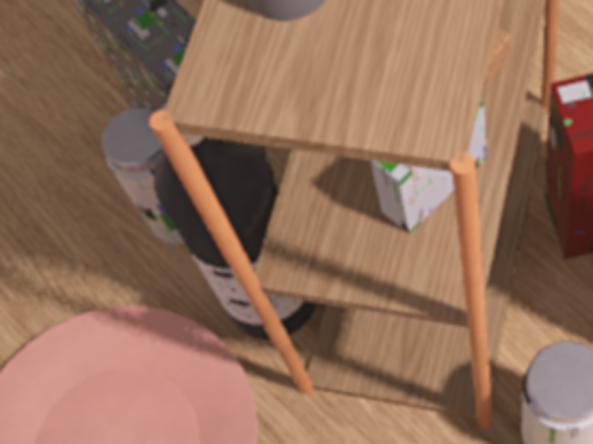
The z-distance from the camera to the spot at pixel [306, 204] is 0.806 metres.
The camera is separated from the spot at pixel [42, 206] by 1.126 metres.
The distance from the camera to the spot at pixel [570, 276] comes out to 0.982 metres.
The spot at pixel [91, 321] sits 1.032 metres from the camera.
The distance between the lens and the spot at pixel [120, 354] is 1.022 metres.
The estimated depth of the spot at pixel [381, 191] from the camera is 0.756 metres.
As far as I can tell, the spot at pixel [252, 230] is 0.834 metres from the camera.
